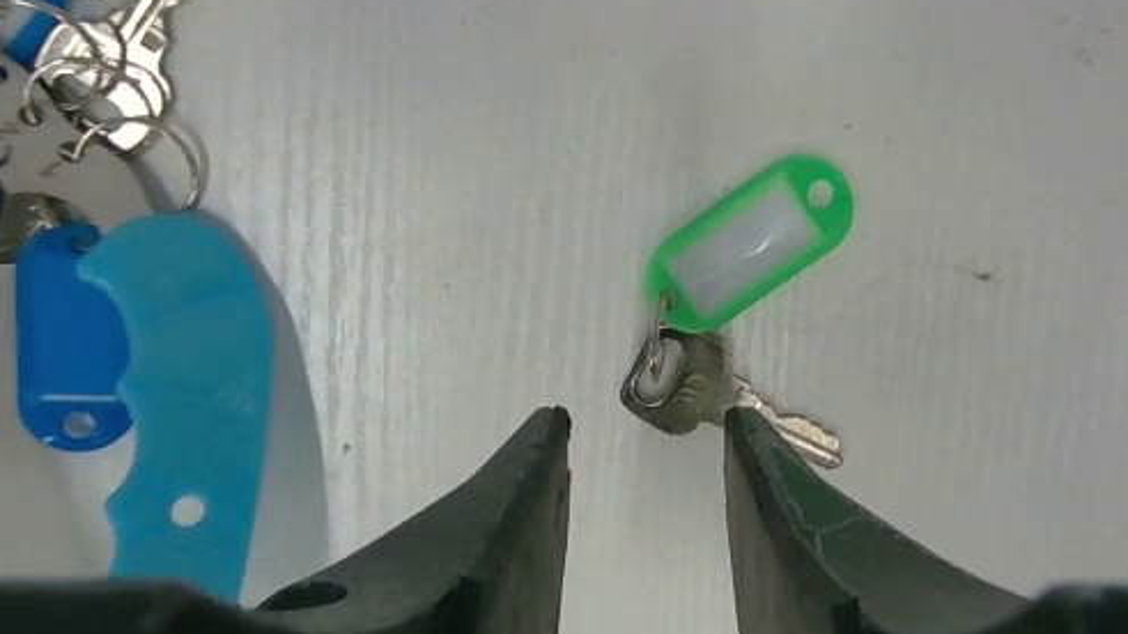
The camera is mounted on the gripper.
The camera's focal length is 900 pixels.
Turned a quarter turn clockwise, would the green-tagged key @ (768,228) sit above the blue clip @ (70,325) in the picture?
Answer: no
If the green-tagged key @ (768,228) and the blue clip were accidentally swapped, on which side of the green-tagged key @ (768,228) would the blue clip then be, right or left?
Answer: right
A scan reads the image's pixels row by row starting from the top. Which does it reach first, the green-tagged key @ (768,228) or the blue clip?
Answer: the green-tagged key
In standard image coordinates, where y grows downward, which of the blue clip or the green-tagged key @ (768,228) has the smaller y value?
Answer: the green-tagged key
